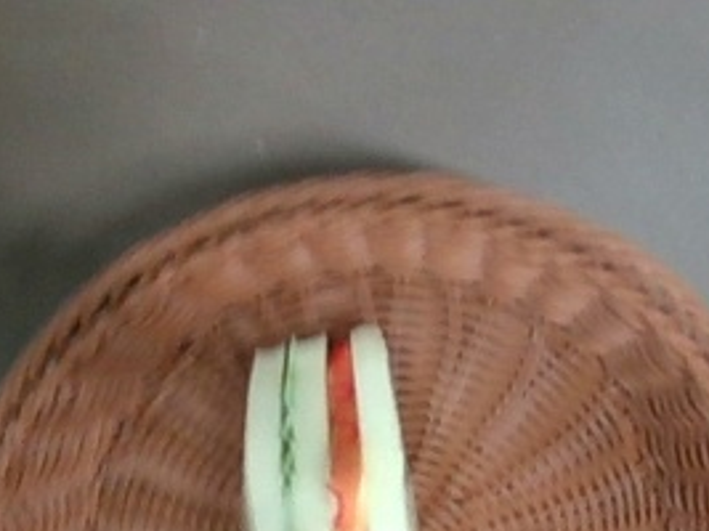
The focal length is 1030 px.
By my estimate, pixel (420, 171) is 376 mm from the camera.
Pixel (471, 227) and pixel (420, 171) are 57 mm apart.
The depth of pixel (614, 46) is 371 mm.
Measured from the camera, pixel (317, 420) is 331 mm away.
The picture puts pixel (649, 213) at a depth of 379 mm.
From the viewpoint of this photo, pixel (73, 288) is 382 mm away.
